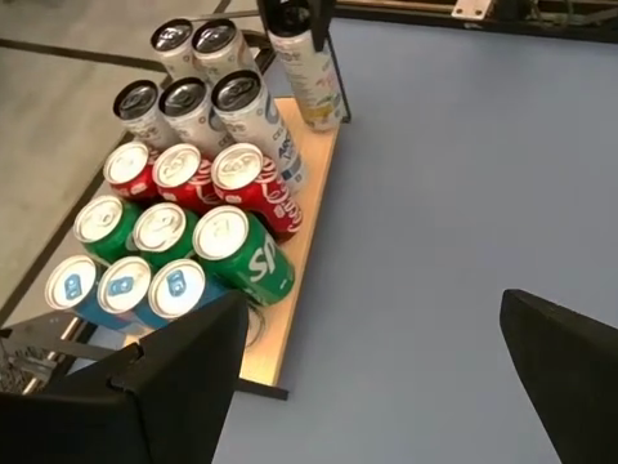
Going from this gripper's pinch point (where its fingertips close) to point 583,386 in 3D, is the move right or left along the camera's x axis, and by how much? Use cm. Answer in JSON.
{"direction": "right", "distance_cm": 3.3}

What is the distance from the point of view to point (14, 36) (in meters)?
2.655

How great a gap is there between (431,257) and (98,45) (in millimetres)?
2474

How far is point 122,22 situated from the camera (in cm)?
235.8

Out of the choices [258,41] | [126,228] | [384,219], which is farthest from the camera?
[258,41]

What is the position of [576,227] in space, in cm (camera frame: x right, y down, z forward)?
(30.7, -0.5, 45.7)

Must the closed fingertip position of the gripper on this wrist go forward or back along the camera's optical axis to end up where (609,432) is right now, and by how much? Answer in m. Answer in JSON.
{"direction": "back", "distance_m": 0.042}

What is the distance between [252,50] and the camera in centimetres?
73.3

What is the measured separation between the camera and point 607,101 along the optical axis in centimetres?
51.7

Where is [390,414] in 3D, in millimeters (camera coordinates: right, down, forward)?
(86, 191, 428)

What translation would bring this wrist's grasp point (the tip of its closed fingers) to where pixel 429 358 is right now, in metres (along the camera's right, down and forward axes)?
(0.113, 0.117, 0.333)

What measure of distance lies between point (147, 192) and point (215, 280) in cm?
14.3

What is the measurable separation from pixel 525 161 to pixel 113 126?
1.955 metres

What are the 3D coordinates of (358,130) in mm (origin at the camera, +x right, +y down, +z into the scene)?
(74, -148, 608)

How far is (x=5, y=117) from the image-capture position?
231.0cm

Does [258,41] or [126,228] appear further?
[258,41]

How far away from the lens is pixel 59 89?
2.272m

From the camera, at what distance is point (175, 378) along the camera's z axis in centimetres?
7.1

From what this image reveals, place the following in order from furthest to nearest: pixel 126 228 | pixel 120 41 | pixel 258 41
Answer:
pixel 120 41 > pixel 258 41 > pixel 126 228

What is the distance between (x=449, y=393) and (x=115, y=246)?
1.214 feet

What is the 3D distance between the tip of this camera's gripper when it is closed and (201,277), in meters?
0.269

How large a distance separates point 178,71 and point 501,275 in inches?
17.27

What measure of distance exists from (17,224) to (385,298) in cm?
200.3

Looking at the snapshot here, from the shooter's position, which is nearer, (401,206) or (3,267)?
(401,206)

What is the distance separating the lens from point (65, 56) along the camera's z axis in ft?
7.885

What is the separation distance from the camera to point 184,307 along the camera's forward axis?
344mm

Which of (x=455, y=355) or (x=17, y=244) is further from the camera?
(x=17, y=244)
